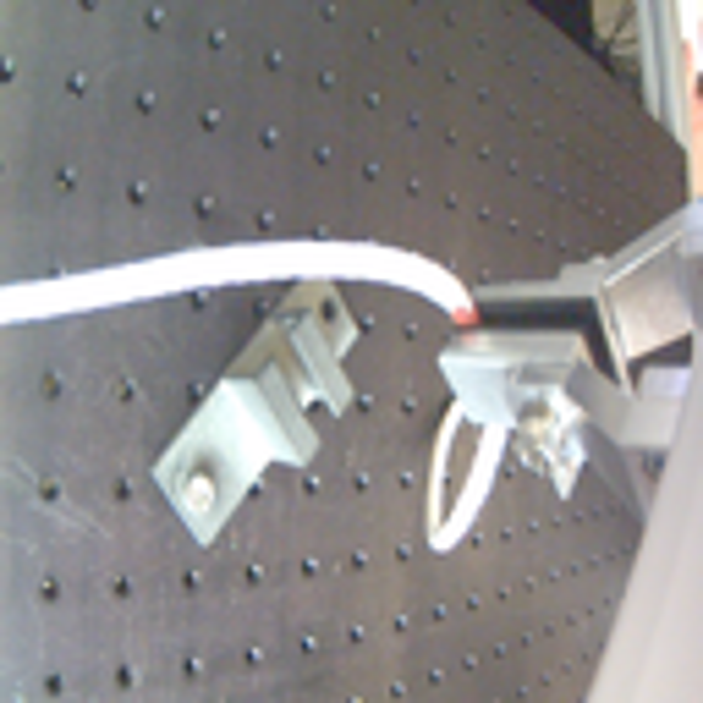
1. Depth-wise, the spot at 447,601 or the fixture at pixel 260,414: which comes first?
fixture at pixel 260,414
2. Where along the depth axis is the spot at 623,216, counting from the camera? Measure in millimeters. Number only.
393
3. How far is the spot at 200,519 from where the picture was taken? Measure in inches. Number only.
7.8
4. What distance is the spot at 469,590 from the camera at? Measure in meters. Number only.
0.286
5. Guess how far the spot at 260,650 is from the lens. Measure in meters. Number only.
0.215
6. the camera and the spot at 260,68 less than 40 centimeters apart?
Yes.
